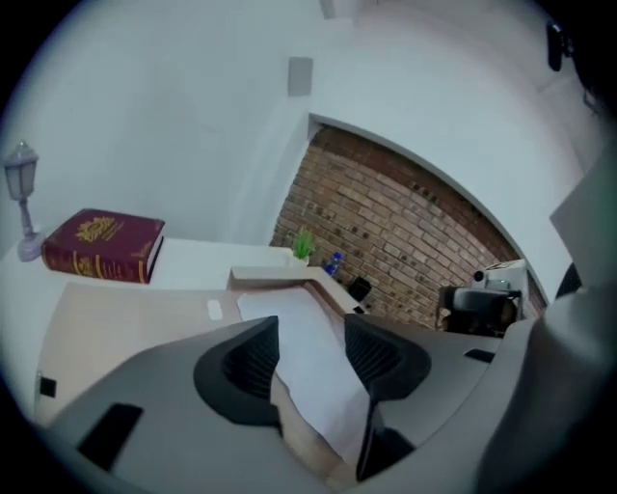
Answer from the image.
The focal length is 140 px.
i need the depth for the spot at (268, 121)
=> about 62 cm
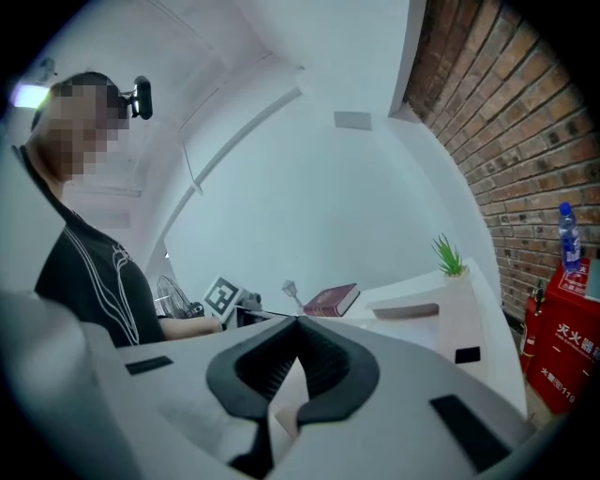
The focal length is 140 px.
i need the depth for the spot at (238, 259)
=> about 103 cm
